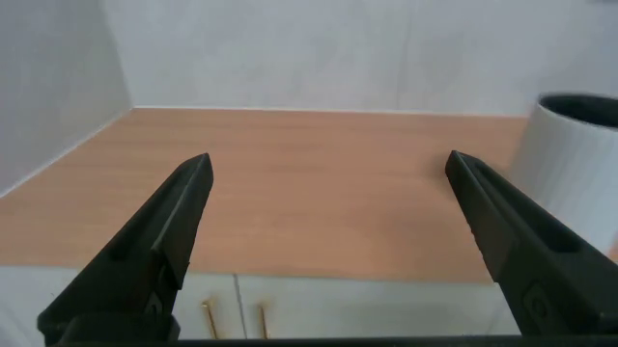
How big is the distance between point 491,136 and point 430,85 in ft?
0.721

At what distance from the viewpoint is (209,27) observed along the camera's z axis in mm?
830

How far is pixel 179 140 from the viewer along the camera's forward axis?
0.768 m

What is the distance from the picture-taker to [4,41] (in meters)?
0.567

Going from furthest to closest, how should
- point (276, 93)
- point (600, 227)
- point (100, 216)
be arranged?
point (276, 93) > point (100, 216) > point (600, 227)

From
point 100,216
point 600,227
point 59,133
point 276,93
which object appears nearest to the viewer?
point 600,227

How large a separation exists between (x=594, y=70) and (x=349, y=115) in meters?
0.697

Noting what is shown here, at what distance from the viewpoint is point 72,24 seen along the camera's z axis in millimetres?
716

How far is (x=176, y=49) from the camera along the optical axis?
0.863 meters

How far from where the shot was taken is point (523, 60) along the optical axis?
0.859m

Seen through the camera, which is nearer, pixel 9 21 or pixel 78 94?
pixel 9 21

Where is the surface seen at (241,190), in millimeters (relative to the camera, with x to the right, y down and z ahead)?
(-126, 25, 588)

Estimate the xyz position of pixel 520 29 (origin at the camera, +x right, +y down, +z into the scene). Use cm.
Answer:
(55.7, -38.9, 81.7)

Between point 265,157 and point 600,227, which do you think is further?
point 265,157

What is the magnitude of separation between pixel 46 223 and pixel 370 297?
0.532 metres

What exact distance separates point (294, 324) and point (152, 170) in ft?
1.368

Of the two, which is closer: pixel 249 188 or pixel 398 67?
pixel 249 188

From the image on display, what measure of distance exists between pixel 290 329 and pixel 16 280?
0.426 m

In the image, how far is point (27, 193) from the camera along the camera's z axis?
1.885 feet

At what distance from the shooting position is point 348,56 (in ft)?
2.833

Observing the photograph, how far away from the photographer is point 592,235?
414 mm

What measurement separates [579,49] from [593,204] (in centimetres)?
70.0

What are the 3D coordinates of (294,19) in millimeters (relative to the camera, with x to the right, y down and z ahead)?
(-37, -410, 814)
